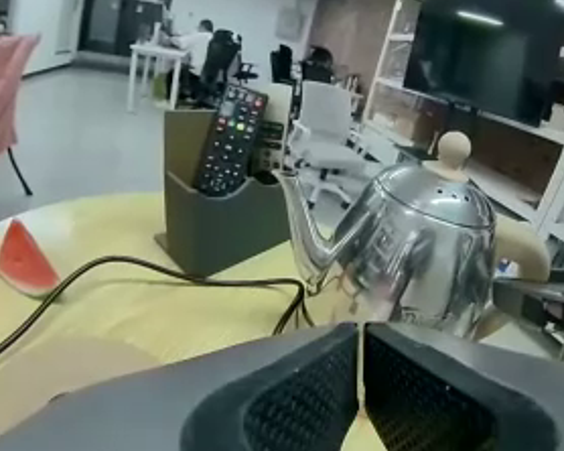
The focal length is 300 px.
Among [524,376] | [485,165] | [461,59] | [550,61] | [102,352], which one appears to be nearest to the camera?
[524,376]

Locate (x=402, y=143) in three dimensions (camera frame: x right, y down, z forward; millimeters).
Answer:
(875, -598, 2064)

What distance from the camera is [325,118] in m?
2.226

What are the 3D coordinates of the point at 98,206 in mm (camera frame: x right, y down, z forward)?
(-260, -20, 423)

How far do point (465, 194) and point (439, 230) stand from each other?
0.035 m

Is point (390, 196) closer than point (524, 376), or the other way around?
point (524, 376)

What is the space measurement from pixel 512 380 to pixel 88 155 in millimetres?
2674

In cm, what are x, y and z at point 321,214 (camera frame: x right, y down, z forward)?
(27.2, -7.5, 214.1)

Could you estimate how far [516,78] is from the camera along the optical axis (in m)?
1.013

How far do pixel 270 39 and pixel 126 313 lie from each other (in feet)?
18.858

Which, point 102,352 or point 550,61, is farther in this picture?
point 550,61

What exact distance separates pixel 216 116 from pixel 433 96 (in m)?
1.794

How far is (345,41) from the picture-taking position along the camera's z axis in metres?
4.338

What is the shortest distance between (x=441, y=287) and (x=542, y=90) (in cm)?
132.8

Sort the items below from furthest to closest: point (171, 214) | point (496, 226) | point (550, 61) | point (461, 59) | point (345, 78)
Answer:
point (345, 78), point (461, 59), point (550, 61), point (171, 214), point (496, 226)

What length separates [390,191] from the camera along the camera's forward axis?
19.7 cm

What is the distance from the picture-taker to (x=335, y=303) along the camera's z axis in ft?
0.732

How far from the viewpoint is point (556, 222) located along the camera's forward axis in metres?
1.137

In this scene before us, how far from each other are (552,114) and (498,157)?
2.837 feet

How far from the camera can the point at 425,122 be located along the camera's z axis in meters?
2.021

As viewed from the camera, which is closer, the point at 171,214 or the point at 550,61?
the point at 171,214

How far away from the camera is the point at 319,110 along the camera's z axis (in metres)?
2.192

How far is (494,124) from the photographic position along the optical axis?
1.976m
